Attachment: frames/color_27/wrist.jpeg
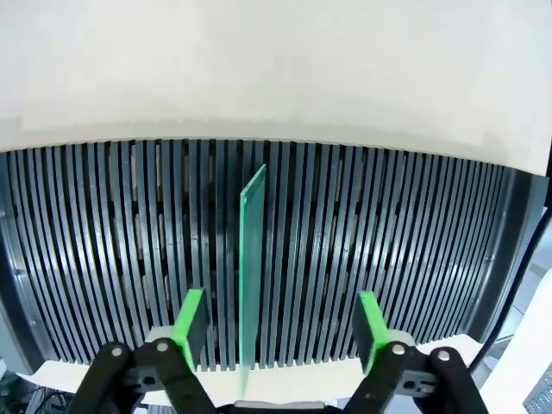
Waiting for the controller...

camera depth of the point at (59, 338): 19.1 cm
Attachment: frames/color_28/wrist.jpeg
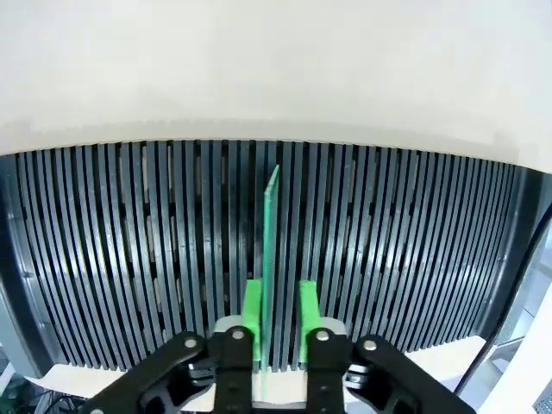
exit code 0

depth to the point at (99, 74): 16.4 cm
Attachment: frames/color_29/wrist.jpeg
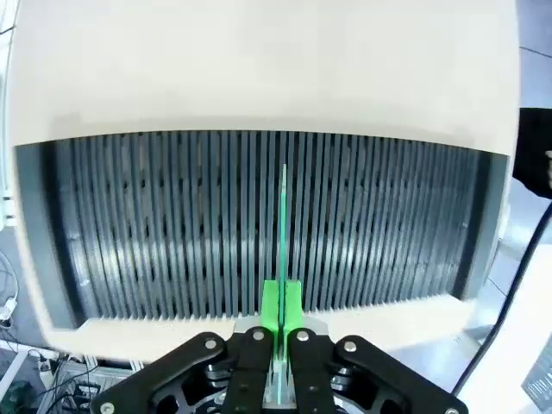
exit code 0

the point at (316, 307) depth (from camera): 30.8 cm
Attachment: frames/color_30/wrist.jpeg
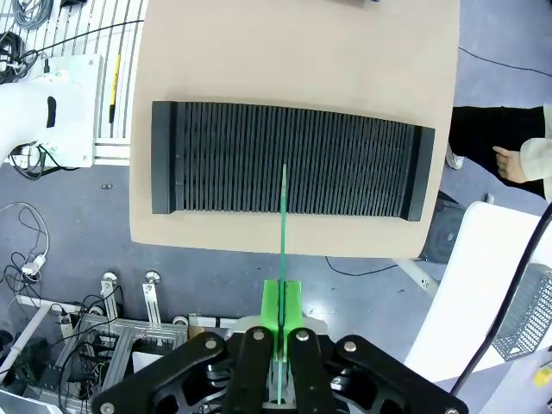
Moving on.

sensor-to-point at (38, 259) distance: 132.1 cm
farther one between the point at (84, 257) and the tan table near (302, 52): the point at (84, 257)
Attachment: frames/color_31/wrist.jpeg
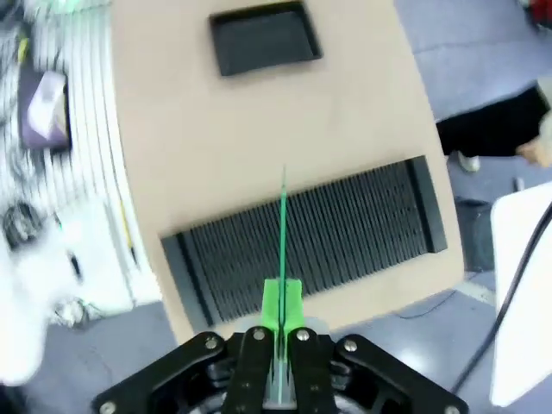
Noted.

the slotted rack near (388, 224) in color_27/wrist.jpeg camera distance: 21.1 cm
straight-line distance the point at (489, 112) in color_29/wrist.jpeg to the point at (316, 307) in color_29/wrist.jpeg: 31.0 cm
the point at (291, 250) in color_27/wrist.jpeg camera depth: 20.2 cm
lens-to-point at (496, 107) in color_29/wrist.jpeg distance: 29.9 cm
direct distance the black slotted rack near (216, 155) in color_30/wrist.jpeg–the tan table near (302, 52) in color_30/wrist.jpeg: 22.7 cm
